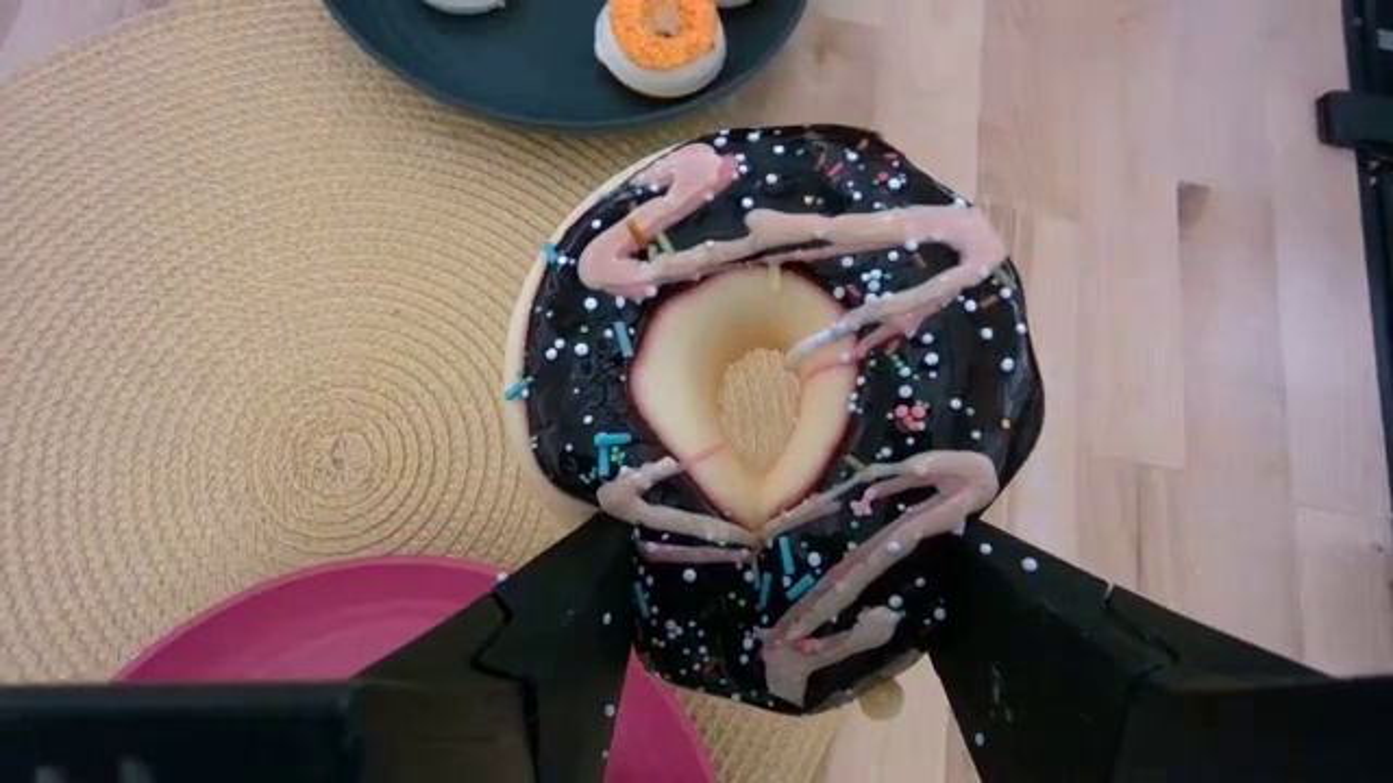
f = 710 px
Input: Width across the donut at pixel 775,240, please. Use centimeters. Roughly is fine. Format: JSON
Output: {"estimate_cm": 6}
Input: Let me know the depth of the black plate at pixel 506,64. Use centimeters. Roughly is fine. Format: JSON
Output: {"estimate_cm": 27}
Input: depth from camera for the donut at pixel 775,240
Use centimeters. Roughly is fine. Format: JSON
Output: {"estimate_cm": 9}
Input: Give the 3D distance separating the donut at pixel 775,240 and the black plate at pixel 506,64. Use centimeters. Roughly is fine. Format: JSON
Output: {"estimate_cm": 22}
